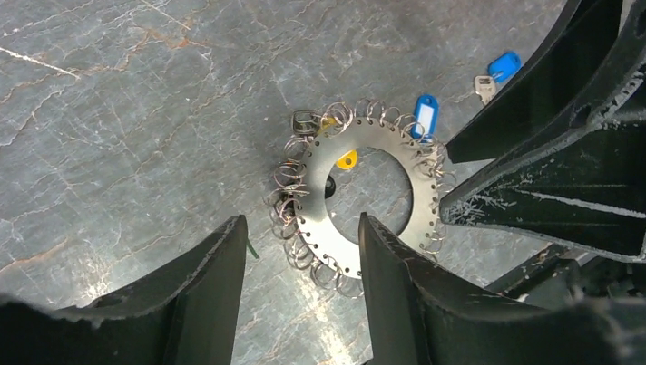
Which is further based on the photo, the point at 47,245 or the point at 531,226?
the point at 47,245

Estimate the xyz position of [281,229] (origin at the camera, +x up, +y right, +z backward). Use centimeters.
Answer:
(-3.8, -3.3, -31.4)

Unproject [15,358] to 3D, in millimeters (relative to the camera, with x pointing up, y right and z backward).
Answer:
(-16, -28, -34)

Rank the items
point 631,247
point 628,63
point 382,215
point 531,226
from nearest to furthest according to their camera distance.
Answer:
point 628,63
point 631,247
point 531,226
point 382,215

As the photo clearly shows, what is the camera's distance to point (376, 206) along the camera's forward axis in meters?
0.348

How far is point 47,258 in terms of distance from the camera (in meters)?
0.253

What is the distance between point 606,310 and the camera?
3.4 centimetres

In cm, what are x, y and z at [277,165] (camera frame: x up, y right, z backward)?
(1.4, -3.8, -31.7)

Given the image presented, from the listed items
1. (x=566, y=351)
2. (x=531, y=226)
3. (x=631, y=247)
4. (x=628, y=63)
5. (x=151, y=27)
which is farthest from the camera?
(x=151, y=27)

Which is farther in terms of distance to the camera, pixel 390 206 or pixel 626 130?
pixel 390 206

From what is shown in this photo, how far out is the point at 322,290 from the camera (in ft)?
1.053

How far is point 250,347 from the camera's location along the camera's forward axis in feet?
0.970

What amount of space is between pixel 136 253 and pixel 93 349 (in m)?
0.253

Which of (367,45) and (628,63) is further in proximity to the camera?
(367,45)

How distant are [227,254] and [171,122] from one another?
0.214 metres

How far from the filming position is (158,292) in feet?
0.255

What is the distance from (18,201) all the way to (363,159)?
0.259 metres

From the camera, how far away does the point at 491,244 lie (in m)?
0.388

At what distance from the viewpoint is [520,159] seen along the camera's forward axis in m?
0.159

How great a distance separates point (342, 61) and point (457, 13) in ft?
0.487

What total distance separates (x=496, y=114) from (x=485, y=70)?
9.04 inches

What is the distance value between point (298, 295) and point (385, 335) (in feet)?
0.720

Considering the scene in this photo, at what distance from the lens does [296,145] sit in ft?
1.064
